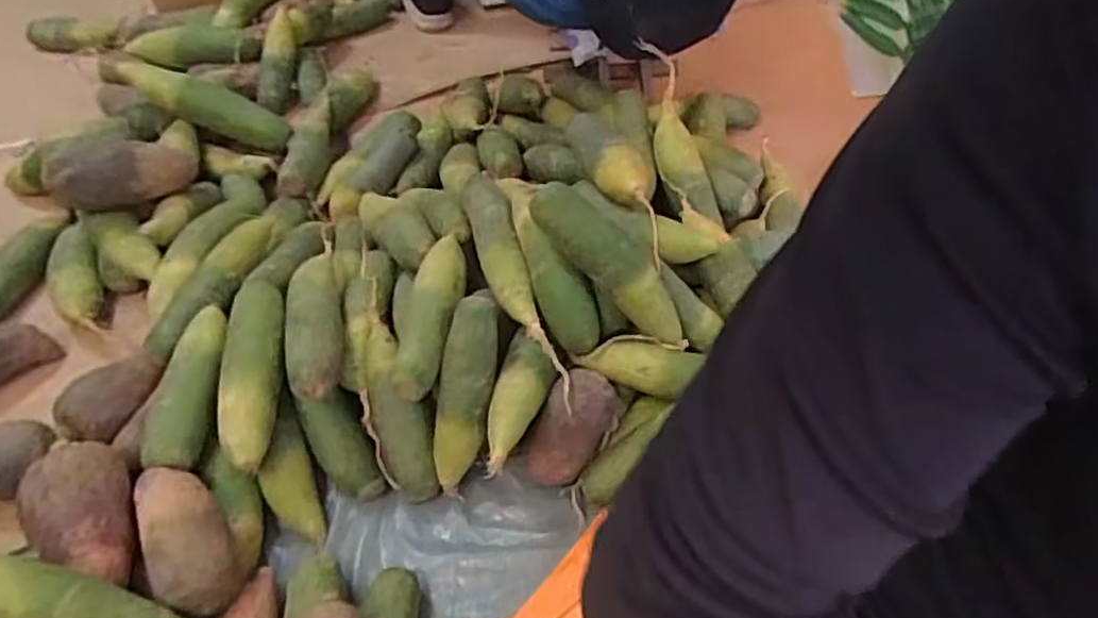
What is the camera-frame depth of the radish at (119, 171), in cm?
92.7
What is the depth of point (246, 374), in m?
0.724
